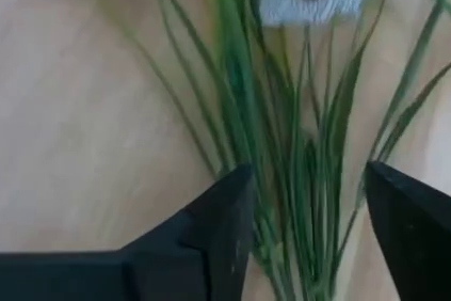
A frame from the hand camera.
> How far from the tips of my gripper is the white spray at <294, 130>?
5.1 cm.
